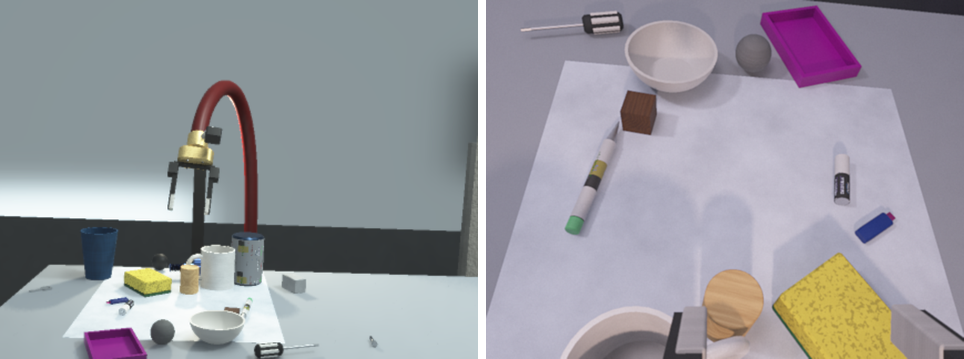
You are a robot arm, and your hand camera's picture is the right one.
The distance between the lens and the plug at (874, 226) is 364 mm.
Relative to the camera, the bowl at (670, 55) sits at a depth of 455 mm.
Measured point to point, the cylinder at (732, 304) and the plug at (874, 226) are 166 mm apart.
The ball at (753, 52) appears at a camera distance of 431 mm.
The distance between the camera and the cylinder at (732, 304) comes out to 266 mm.
From the bowl at (670, 55) to the marker at (592, 183) it is 183 mm.
The distance between the camera and the cube at (638, 112) comes out to 377 mm.
